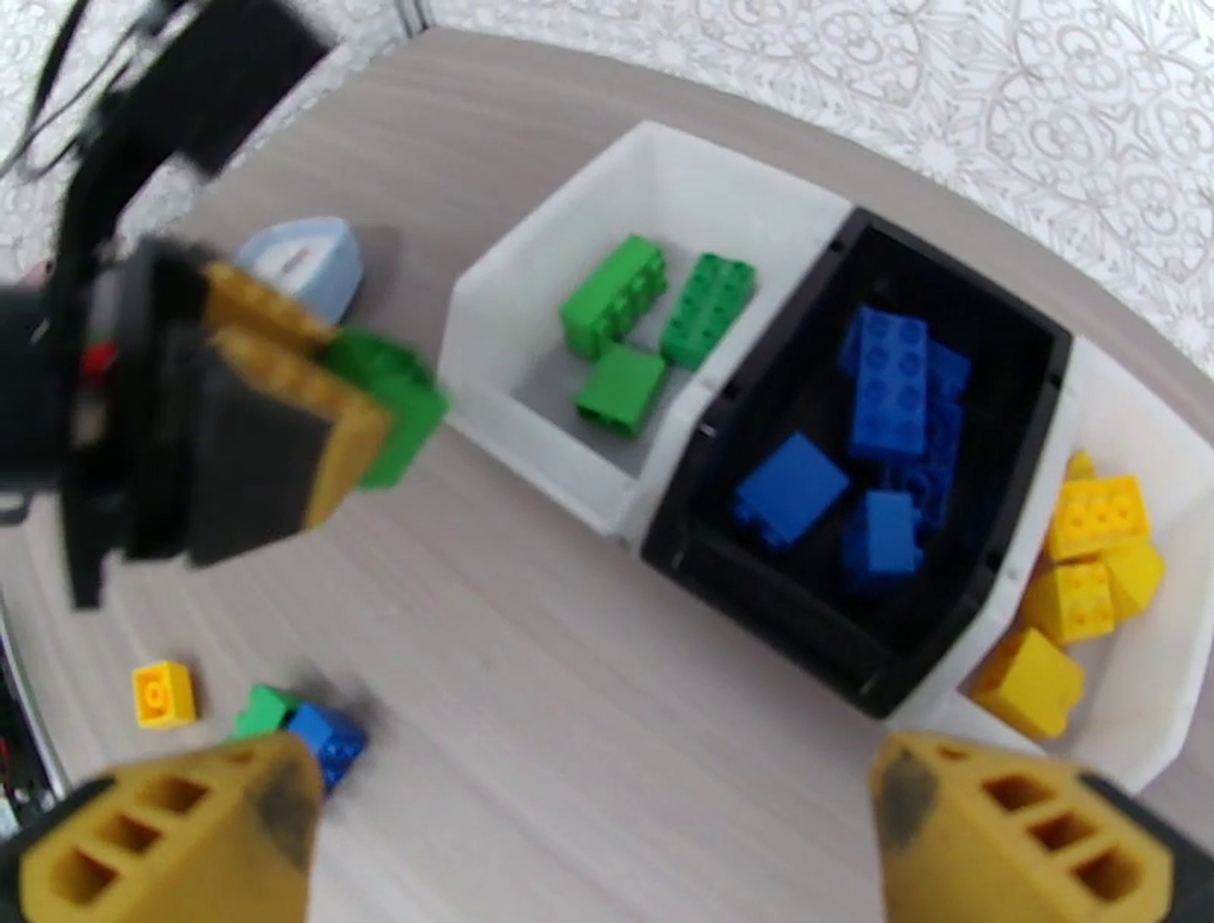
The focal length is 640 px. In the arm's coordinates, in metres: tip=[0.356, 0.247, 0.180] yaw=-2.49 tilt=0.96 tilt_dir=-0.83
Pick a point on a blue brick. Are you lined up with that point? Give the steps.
Blue brick: pixel (786, 495)
Spot straight below the gripper: (664, 773)
Gap right in the picture ≈ 0.054 m
Gap up in the picture ≈ 0.106 m
Picture right, in the arm's axes = (cos(yaw), sin(yaw)) = (cos(-2.49), sin(-2.49)) = (-0.795, -0.606)
Picture up, in the arm's axes = (-sin(yaw), cos(yaw)) = (0.606, -0.795)
Move = gap right × picture right + gap up × picture up = 0.054 × (-0.795, -0.606) + 0.106 × (0.606, -0.795) = (0.021, -0.117) m
New position = tip + move = (0.356, 0.247) + (0.021, -0.117) = (0.377, 0.130) m
Distance to move = √(0.021² + (-0.117)²) = 0.119 m
Lined up (within 0.02 m)? 0.119 ≥ 0.02, so no
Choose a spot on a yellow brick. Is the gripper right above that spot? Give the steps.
Yellow brick: pixel (1069, 600)
Spot straight below the gripper: (664, 773)
Gap right in the picture ≈ 0.177 m
Gap up in the picture ≈ 0.046 m
Picture right, in the arm's axes = (cos(yaw), sin(yaw)) = (cos(-2.49), sin(-2.49)) = (-0.795, -0.606)
Picture up, in the arm's axes = (-sin(yaw), cos(yaw)) = (0.606, -0.795)
Move = gap right × picture right + gap up × picture up = 0.177 × (-0.795, -0.606) + 0.046 × (0.606, -0.795) = (-0.113, -0.144) m
New position = tip + move = (0.356, 0.247) + (-0.113, -0.144) = (0.243, 0.103) m
Distance to move = √((-0.113)² + (-0.144)²) = 0.183 m
Lined up (within 0.02 m)? 0.183 ≥ 0.02, so no
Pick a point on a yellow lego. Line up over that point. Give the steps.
Yellow lego: pixel (161, 683)
Spot straight below the gripper: (664, 773)
Gap right in the picture ≈ -0.265 m
Gap up in the picture ≈ 0.019 m
Picture right, in the arm's axes = (cos(yaw), sin(yaw)) = (cos(-2.49), sin(-2.49)) = (-0.795, -0.606)
Picture up, in the arm's axes = (-sin(yaw), cos(yaw)) = (0.606, -0.795)
Move = gap right × picture right + gap up × picture up = -0.265 × (-0.795, -0.606) + 0.019 × (0.606, -0.795) = (0.222, 0.145) m
New position = tip + move = (0.356, 0.247) + (0.222, 0.145) = (0.578, 0.392) m
Distance to move = √(0.222² + 0.145²) = 0.265 m
Lined up to begin with (within 0.02 m)? 0.265 ≥ 0.02, so no
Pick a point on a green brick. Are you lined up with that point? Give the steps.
Green brick: pixel (718, 290)
Spot straight below the gripper: (664, 773)
Gap right in the picture ≈ 0.038 m
Gap up in the picture ≈ 0.223 m
Picture right, in the arm's axes = (cos(yaw), sin(yaw)) = (cos(-2.49), sin(-2.49)) = (-0.795, -0.606)
Picture up, in the arm's axes = (-sin(yaw), cos(yaw)) = (0.606, -0.795)
Move = gap right × picture right + gap up × picture up = 0.038 × (-0.795, -0.606) + 0.223 × (0.606, -0.795) = (0.105, -0.200) m
New position = tip + move = (0.356, 0.247) + (0.105, -0.200) = (0.461, 0.047) m
Distance to move = √(0.105² + (-0.200)²) = 0.226 m
Lined up (within 0.02 m)? 0.226 ≥ 0.02, so no
